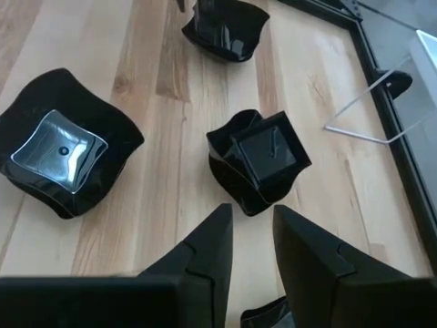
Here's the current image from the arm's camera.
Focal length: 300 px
<question>If I wanted my jaws lined up with the wavy-edged plate seen at (56, 155), how far would I slide sideways?
A: right by 0.14 m
B: left by 0.14 m</question>
<answer>B</answer>
<question>How far is the squarish plate seen at (259, 159) from my fingertips?
A: 0.02 m
B: 0.19 m
C: 0.05 m
D: 0.09 m</question>
<answer>B</answer>
<question>How far in front of the end effector tip, along its axis, is the wavy-edged plate seen at (56, 155)?
A: 0.07 m
B: 0.13 m</question>
<answer>B</answer>
